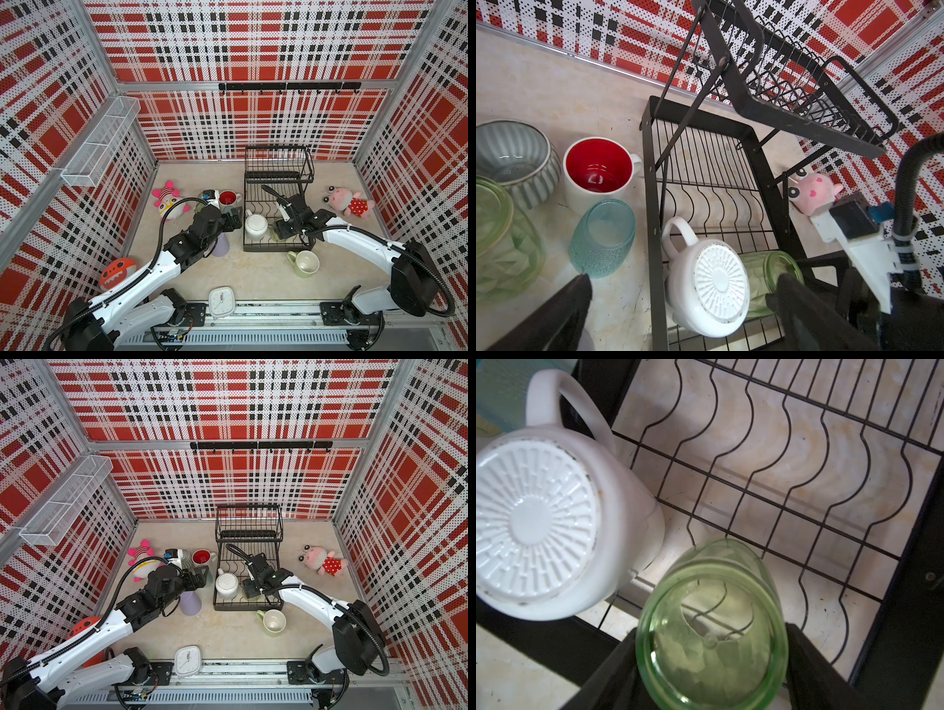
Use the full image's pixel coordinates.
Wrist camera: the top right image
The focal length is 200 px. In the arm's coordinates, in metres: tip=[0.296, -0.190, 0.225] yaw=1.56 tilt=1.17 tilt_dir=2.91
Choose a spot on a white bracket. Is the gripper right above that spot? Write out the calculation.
White bracket: pixel (864, 252)
Spot straight below the gripper: (607, 314)
Offset right in the image ≈ 0.179 m
Offset up in the image ≈ 0.035 m
Image right, in the arm's axes = (cos(yaw), sin(yaw)) = (cos(1.56), sin(1.56)) = (0.011, 1.000)
Image up, in the arm's axes = (-sin(yaw), cos(yaw)) = (-1.000, 0.011)
Move = offset right · image right + offset up · image up = 0.179 · (0.011, 1.000) + 0.035 · (-1.000, 0.011) = (-0.033, 0.179) m
New position = tip + move = (0.296, -0.190) + (-0.033, 0.179) = (0.263, -0.011) m
Length of the move = √((-0.033)² + 0.179²) = 0.182 m
Lined up (within 0.02 m)? 0.182 ≥ 0.02, so no
